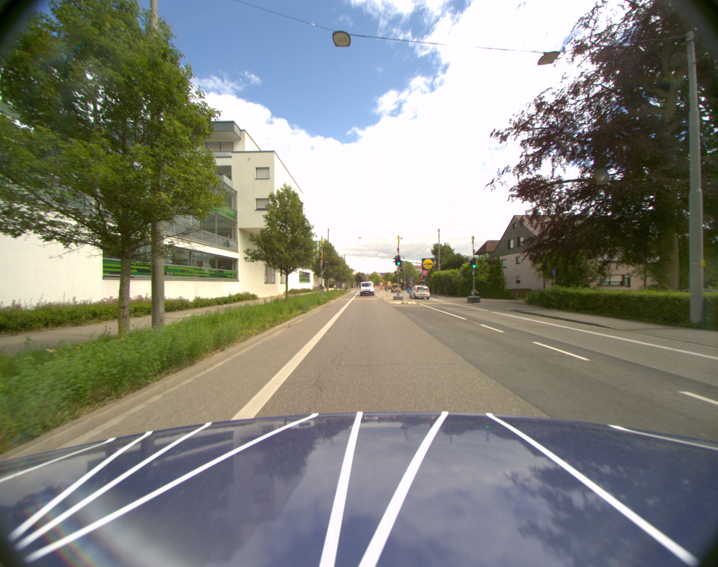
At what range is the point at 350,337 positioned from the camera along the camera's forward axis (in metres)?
8.01

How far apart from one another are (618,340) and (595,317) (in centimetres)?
497

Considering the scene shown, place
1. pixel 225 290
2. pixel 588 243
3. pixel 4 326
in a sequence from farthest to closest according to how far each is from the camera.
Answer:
pixel 225 290 > pixel 588 243 > pixel 4 326

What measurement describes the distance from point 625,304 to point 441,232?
29631mm

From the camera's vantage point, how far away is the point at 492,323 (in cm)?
1158

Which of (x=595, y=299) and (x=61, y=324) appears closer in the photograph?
(x=61, y=324)

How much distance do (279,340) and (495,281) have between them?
85.6ft

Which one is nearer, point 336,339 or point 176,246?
point 176,246

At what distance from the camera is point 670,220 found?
13109mm

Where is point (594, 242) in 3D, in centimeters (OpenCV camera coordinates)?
(1502, -284, 1620)

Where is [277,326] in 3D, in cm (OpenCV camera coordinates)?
(-320, 154, 969)

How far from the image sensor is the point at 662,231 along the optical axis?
15110 millimetres

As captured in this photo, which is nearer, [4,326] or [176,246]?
[176,246]

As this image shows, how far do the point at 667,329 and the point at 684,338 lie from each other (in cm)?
119

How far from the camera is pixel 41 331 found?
810 cm

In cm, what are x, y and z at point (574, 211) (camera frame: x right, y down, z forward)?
(1821, -636, 2149)

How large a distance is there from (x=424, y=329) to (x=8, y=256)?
47.5 ft

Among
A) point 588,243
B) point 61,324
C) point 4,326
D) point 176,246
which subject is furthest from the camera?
point 588,243

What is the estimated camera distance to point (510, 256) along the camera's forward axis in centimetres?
3771

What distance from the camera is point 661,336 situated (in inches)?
343

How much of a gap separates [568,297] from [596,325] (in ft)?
11.8

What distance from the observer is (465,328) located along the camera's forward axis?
9.79 metres

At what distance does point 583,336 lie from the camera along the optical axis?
8.86 metres
